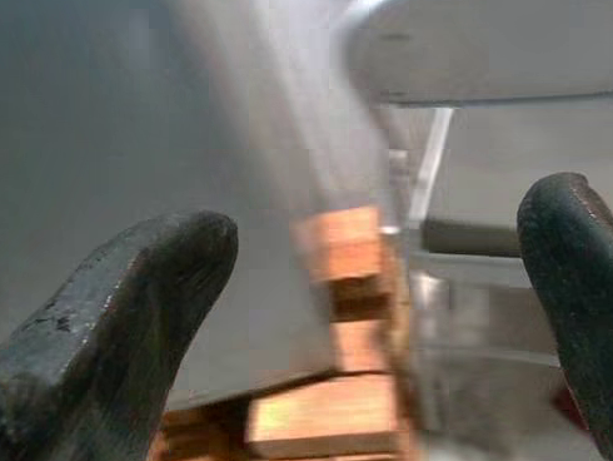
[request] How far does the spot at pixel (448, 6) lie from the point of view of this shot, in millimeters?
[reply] 361 mm
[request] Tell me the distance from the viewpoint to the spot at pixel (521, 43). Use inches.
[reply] 15.0 in
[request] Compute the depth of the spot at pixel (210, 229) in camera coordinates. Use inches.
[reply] 3.7 in
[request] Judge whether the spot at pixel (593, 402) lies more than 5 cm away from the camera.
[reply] Yes
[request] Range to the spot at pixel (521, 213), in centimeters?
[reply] 10.0 cm
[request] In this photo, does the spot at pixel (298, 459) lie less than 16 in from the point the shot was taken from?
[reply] No
